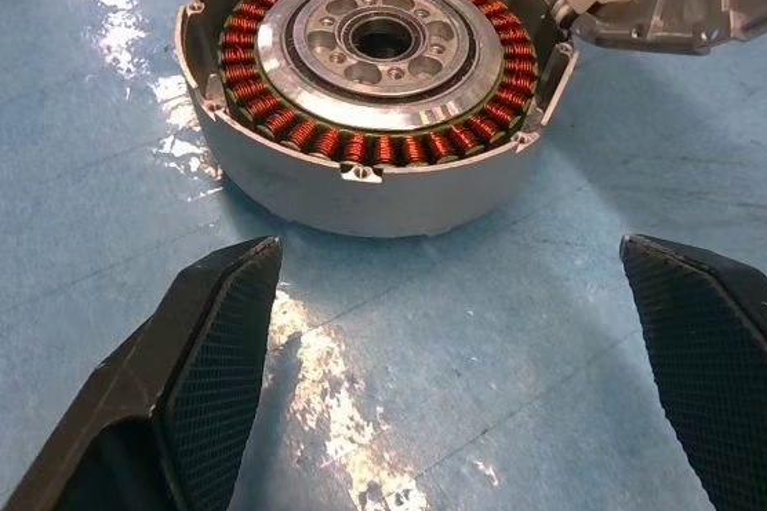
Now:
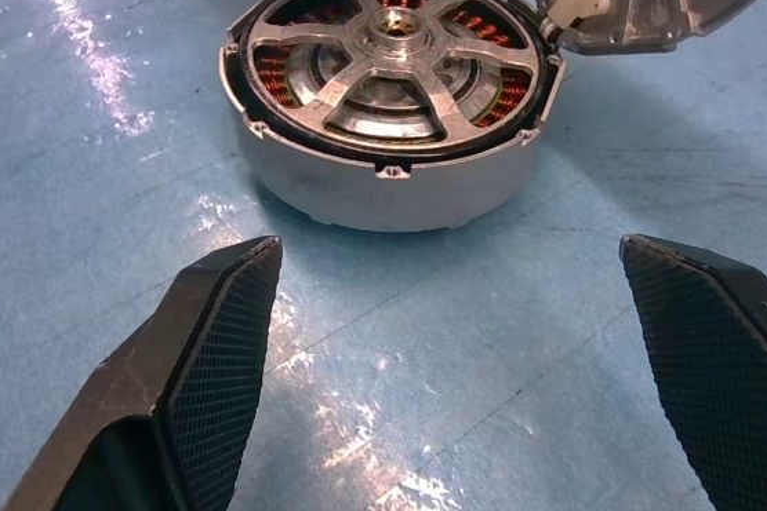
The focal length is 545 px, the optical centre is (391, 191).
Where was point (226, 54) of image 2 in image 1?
[187, 14]
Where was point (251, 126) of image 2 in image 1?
[205, 104]
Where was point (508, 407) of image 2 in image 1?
[470, 448]
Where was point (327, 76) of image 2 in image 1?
[301, 49]
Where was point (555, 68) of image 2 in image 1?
[565, 59]
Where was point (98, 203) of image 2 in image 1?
[41, 171]
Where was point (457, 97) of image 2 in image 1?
[449, 84]
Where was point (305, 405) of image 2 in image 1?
hidden
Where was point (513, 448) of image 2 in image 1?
[470, 495]
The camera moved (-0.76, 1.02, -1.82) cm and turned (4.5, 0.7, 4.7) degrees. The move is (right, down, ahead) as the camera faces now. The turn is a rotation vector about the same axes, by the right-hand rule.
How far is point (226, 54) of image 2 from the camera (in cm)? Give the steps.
Match in image 1: (187, 14)
Lens distortion: small
Corrected for the turn = (187, 14) rotated by (-4.5, -0.7, -4.7) degrees = (172, 77)
Parallax in x = 172 − 226 = -54 px
Pixels from centre = 172 − 391 = -219 px
Depth = (focal length × move right − pixels from centre × move ahead) ÷ parallax = (545 × (-0.76) − (-219) × (-1.82)) ÷ (-54) = (-414.2 − 398.58) ÷ (-54) = -812.78 ÷ (-54) = 15.1 cm
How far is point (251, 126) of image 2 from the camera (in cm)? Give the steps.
Match in image 1: (205, 104)
Lens distortion: small
Corrected for the turn = (205, 104) rotated by (-4.5, -0.7, -4.7) degrees = (194, 163)
Parallax in x = 194 − 251 = -57 px
Pixels from centre = 194 − 391 = -197 px
Depth = (focal length × move right − pixels from centre × move ahead) ÷ parallax = (545 × (-0.76) − (-197) × (-1.82)) ÷ (-57) = (-414.2 − 358.54) ÷ (-57) = -772.74 ÷ (-57) = 13.6 cm
